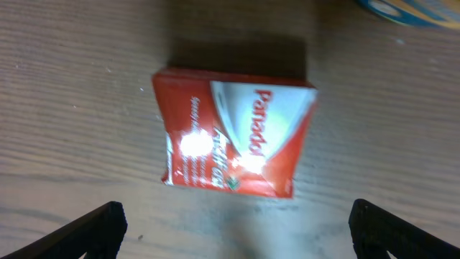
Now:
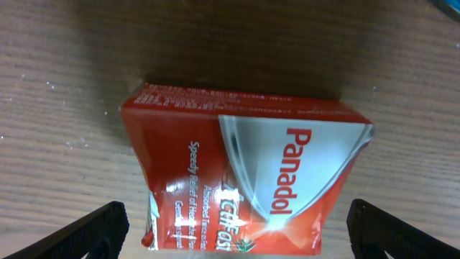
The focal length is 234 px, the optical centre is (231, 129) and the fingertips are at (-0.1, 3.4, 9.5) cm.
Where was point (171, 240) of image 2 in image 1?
[180, 173]
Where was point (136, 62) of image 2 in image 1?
[163, 53]
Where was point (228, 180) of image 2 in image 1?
[217, 125]
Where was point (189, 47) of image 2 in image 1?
[198, 42]
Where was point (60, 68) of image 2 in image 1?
[115, 58]
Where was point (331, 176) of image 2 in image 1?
[290, 127]
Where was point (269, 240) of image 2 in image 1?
[250, 180]
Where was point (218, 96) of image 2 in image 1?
[214, 74]
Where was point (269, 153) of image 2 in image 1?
[243, 107]
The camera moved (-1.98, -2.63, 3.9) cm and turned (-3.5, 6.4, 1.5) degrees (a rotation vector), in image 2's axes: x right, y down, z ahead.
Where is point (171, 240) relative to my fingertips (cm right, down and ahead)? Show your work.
Same point in image 1: (180, 173)
Lens distortion: small
With the camera's turn undone = (180, 173) rotated by (3.5, -6.4, -1.5) degrees = (153, 161)
Disparity in y = 161 - 240 = -79 px
Pixels from centre = 161 - 129 = 32 px
Depth = (focal length * move down - pixels from centre * move ahead) / disparity = (234 * (-2.63) - 32 * 3.9) / (-79) = (-615.42 - 124.8) / (-79) = -740.22 / (-79) = 9.4 cm
Right of the camera = (x - centre x) * depth / focal length = (171 - 231) * 9.4 / 234 = -2.4 cm
Down from the camera = (y - centre y) * depth / focal length = (240 - 129) * 9.4 / 234 = 4.5 cm
From the fingertips = (right, down, depth) - fingertips = (-2.4, 4.5, 9.4) - (-0.1, 3.4, 9.5) = (-2.3, 1.1, -0.1) cm
Between the fingers? maybe
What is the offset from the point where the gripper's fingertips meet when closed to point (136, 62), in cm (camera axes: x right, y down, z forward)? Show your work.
Same point in image 1: (163, 53)
Lens distortion: small
With the camera's turn undone = (163, 53) rotated by (3.5, -6.4, -1.5) degrees = (129, 36)
Disparity in y = 36 - 62 = -26 px
Pixels from centre = 36 - 129 = -93 px
Depth = (focal length * move down - pixels from centre * move ahead) / disparity = (234 * (-2.63) - (-93) * 3.9) / (-26) = (-615.42 - (-362.7)) / (-26) = -252.72 / (-26) = 9.7 cm
Right of the camera = (x - centre x) * depth / focal length = (136 - 231) * 9.7 / 234 = -3.9 cm
Down from the camera = (y - centre y) * depth / focal length = (62 - 129) * 9.7 / 234 = -2.8 cm
From the fingertips = (right, down, depth) - fingertips = (-3.9, -2.8, 9.7) - (-0.1, 3.4, 9.5) = (-3.8, -6.2, 0.2) cm
Between the fingers? no
